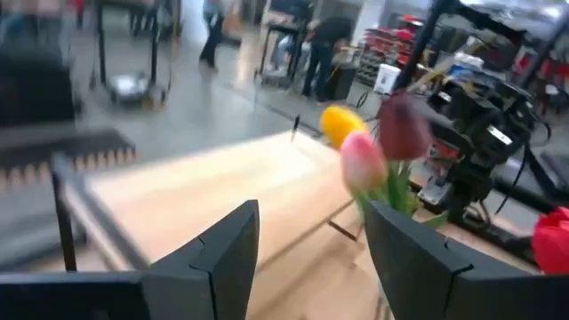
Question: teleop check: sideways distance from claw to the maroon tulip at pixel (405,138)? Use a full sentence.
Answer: The side-to-side move that centers the gripper on the maroon tulip at pixel (405,138) is 6.7 cm right.

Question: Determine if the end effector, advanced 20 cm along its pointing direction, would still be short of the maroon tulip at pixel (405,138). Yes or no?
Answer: no

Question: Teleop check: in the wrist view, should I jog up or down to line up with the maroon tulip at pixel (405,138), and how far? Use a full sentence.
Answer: For the arm to point straight at the maroon tulip at pixel (405,138), its up/down shift in the gripper's own frame is 0.7 cm up.

